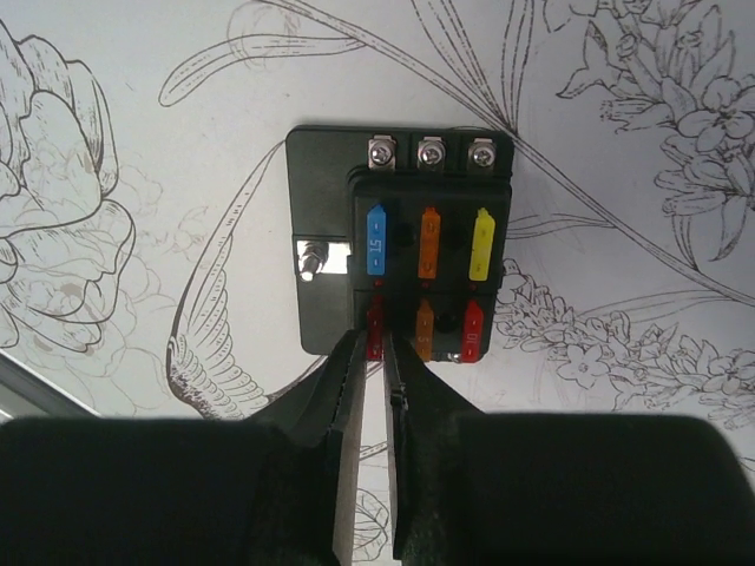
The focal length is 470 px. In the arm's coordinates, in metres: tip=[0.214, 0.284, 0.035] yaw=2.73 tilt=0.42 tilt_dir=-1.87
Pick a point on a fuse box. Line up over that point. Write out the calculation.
Fuse box: at (399, 209)
Going straight down, the gripper lands at: (365, 329)
Offset right in the picture ≈ 0.011 m
Offset up in the picture ≈ 0.041 m
Picture right, in the arm's axes = (cos(yaw), sin(yaw)) = (cos(2.73), sin(2.73)) = (-0.916, 0.400)
Picture up, in the arm's axes = (-sin(yaw), cos(yaw)) = (-0.400, -0.916)
Move = offset right × picture right + offset up × picture up = 0.011 × (-0.916, 0.400) + 0.041 × (-0.400, -0.916) = (-0.026, -0.033) m
Target = tip + move = (0.214, 0.284) + (-0.026, -0.033) = (0.188, 0.251) m
Length of the move = √((-0.026)² + (-0.033)²) = 0.042 m
Lined up already (within 0.02 m)? 0.042 ≥ 0.02, so no
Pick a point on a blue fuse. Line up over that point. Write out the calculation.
Blue fuse: at (375, 217)
Going straight down, the gripper lands at: (365, 329)
Offset right in the picture ≈ 0.003 m
Offset up in the picture ≈ 0.040 m
Picture right, in the arm's axes = (cos(yaw), sin(yaw)) = (cos(2.73), sin(2.73)) = (-0.916, 0.400)
Picture up, in the arm's axes = (-sin(yaw), cos(yaw)) = (-0.400, -0.916)
Move = offset right × picture right + offset up × picture up = 0.003 × (-0.916, 0.400) + 0.040 × (-0.400, -0.916) = (-0.019, -0.035) m
Target = tip + move = (0.214, 0.284) + (-0.019, -0.035) = (0.195, 0.249) m
Length of the move = √((-0.019)² + (-0.035)²) = 0.040 m
Lined up already (within 0.02 m)? 0.040 ≥ 0.02, so no
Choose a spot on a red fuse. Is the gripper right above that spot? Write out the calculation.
Red fuse: at (473, 317)
Going straight down, the gripper lands at: (365, 329)
Offset right in the picture ≈ 0.035 m
Offset up in the picture ≈ 0.005 m
Picture right, in the arm's axes = (cos(yaw), sin(yaw)) = (cos(2.73), sin(2.73)) = (-0.916, 0.400)
Picture up, in the arm's axes = (-sin(yaw), cos(yaw)) = (-0.400, -0.916)
Move = offset right × picture right + offset up × picture up = 0.035 × (-0.916, 0.400) + 0.005 × (-0.400, -0.916) = (-0.034, 0.009) m
Target = tip + move = (0.214, 0.284) + (-0.034, 0.009) = (0.180, 0.293) m
Length of the move = √((-0.034)² + 0.009²) = 0.035 m
Lined up (within 0.02 m)? 0.035 ≥ 0.02, so no
